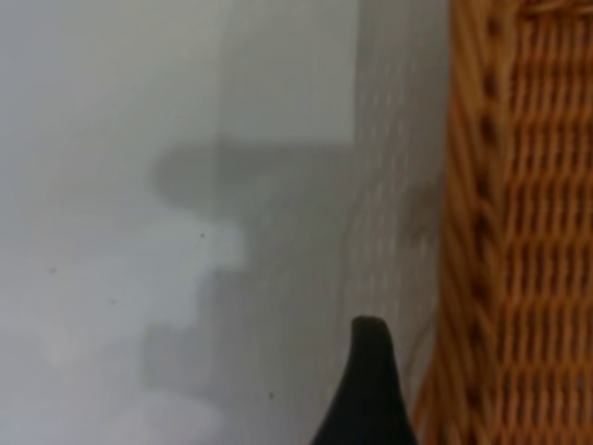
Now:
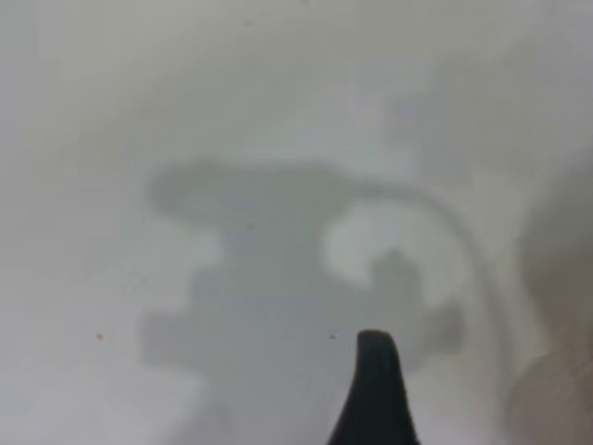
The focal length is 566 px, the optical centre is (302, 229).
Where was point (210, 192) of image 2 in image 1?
[161, 188]
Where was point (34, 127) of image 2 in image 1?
out of view
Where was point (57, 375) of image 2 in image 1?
out of view
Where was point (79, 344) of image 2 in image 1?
out of view
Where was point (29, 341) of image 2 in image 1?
out of view
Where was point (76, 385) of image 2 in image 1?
out of view
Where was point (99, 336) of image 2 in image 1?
out of view
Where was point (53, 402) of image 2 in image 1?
out of view
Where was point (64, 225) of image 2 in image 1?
out of view
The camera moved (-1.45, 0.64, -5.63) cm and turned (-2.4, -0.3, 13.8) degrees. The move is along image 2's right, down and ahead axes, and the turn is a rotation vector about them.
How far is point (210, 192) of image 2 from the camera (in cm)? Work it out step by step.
Match in image 1: (161, 188)
Lens distortion: small
With the camera's turn undone = (161, 188) rotated by (2.4, 0.3, -13.8) degrees = (155, 199)
Disparity in x = 155 - 210 = -55 px
Pixels from centre = 155 - 302 = -147 px
Depth = (focal length · move right - pixels from centre · move ahead) / disparity = (566 · (-1.45) - (-147) · (-5.63)) / (-55) = (-820.7 - 827.61) / (-55) = -1648.31 / (-55) = 30.0 cm
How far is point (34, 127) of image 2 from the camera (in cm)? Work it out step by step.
Match in image 1: out of view, so can't triangulate
Estimated depth ≈ 29.8 cm
